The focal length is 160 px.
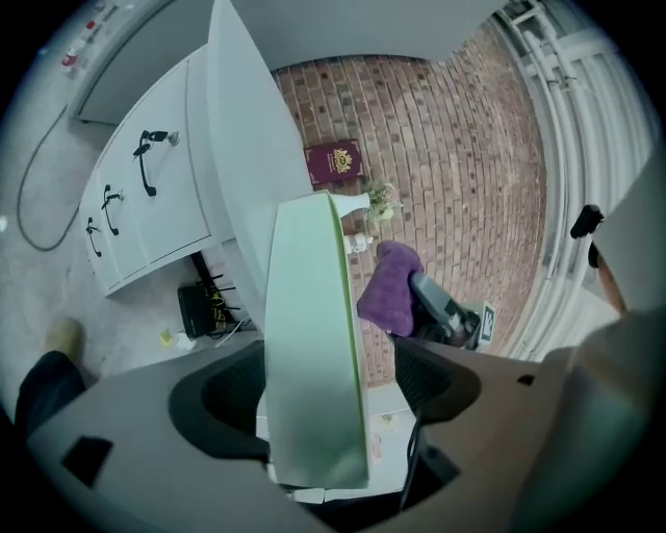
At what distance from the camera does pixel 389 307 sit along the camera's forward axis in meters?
0.178

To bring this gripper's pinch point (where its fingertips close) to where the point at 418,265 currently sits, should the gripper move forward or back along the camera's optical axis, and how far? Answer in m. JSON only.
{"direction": "forward", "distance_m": 0.094}

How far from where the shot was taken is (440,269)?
79.6 cm

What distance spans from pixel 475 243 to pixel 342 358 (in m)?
1.069

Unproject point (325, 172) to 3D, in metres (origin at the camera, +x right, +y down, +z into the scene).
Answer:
(-0.031, -0.369, 0.584)

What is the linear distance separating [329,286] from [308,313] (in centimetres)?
2.5

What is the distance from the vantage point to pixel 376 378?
3.812ft

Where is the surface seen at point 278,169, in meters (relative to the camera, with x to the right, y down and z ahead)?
(-0.083, -0.143, 0.211)

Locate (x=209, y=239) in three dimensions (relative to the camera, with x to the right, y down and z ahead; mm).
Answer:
(-161, -31, 174)

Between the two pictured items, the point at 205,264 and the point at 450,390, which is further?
the point at 205,264

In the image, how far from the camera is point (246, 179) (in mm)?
116

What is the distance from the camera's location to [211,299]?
0.741 metres

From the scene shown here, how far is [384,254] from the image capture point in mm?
211

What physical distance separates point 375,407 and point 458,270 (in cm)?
116.9

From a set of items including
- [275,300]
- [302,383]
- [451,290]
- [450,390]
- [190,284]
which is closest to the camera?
[450,390]

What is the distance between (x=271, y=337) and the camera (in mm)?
99

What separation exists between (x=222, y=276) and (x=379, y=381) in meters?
1.478

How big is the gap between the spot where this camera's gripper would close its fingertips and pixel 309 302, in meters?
0.035

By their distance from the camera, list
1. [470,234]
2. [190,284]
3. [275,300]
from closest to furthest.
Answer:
[275,300]
[190,284]
[470,234]

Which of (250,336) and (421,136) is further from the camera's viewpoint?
(250,336)

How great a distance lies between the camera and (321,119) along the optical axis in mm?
540

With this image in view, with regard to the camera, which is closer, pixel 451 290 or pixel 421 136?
pixel 421 136

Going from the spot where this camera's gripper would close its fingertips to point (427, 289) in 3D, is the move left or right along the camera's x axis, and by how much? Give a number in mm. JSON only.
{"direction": "right", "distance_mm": 111}

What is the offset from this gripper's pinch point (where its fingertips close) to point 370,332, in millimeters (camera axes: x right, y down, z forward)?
(237, 394, 841)

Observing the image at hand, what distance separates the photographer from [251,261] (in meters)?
0.118

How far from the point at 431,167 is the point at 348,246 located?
0.560 m

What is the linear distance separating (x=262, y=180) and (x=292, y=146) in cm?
30.9
